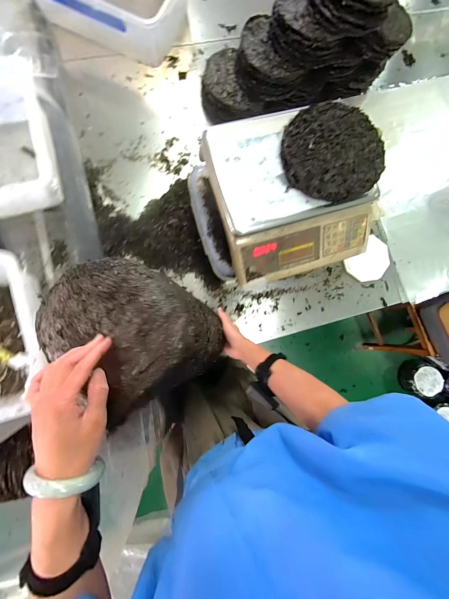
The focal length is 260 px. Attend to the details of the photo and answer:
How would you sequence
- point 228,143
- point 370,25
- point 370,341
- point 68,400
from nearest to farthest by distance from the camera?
point 68,400 → point 228,143 → point 370,25 → point 370,341

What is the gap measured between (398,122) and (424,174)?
0.196m

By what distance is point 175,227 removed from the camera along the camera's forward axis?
2.394ft

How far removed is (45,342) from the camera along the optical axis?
346 mm

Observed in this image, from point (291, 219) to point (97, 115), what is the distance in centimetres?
72.1

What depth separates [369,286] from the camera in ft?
2.614

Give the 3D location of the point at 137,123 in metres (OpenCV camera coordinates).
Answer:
(-0.271, -0.543, 0.798)

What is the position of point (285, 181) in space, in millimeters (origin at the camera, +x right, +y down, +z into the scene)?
(122, -237, 516)

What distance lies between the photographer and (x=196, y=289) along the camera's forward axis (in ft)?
2.473

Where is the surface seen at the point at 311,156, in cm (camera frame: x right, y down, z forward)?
(16.9, -27.6, 50.0)

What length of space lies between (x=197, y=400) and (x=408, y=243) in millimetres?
902

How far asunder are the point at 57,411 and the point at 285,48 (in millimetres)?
983

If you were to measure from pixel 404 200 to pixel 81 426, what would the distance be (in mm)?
1036

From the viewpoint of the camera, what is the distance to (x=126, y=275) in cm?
33.8

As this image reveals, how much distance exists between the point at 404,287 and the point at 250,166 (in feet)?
2.018

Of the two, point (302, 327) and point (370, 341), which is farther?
point (370, 341)

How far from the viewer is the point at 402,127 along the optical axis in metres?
0.847

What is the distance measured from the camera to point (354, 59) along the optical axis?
0.750 metres

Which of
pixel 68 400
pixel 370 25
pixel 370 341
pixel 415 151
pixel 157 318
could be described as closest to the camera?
pixel 68 400

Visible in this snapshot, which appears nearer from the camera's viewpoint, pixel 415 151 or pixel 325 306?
pixel 325 306

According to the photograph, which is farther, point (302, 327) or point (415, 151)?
point (415, 151)

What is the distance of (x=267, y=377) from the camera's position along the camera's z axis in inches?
20.27

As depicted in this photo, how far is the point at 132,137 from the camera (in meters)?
0.792
